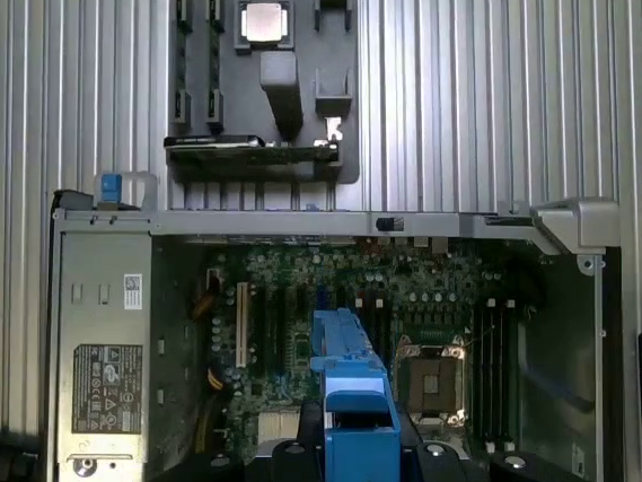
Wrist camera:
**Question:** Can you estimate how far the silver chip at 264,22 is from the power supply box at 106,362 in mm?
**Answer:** 368

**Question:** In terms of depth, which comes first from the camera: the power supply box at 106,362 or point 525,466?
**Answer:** point 525,466

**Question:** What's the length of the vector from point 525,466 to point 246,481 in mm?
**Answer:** 62

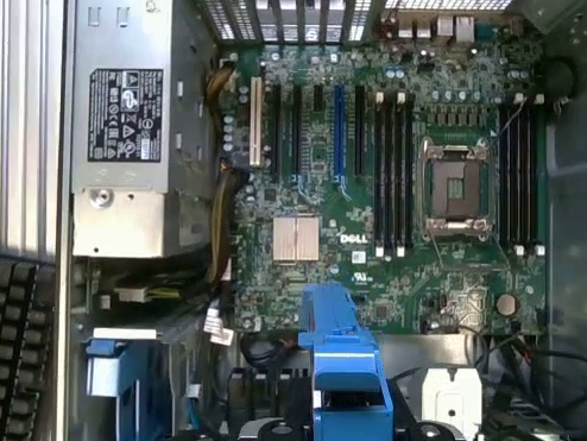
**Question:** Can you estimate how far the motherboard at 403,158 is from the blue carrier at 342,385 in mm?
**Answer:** 379

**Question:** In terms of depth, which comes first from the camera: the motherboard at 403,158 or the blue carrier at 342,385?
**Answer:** blue carrier

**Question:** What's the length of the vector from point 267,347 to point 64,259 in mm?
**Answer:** 215

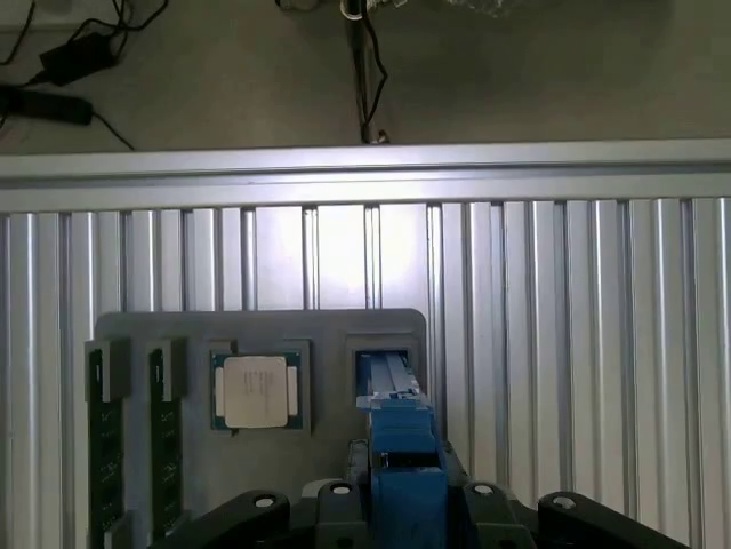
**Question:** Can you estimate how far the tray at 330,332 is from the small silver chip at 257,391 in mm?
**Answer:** 55

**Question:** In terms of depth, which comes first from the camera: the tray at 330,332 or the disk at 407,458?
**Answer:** disk

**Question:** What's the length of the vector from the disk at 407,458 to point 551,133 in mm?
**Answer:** 1155

